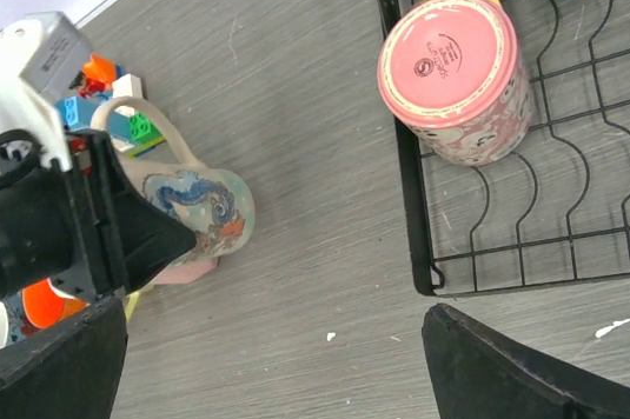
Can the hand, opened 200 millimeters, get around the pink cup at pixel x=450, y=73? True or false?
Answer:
True
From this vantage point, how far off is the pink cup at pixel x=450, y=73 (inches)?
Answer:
12
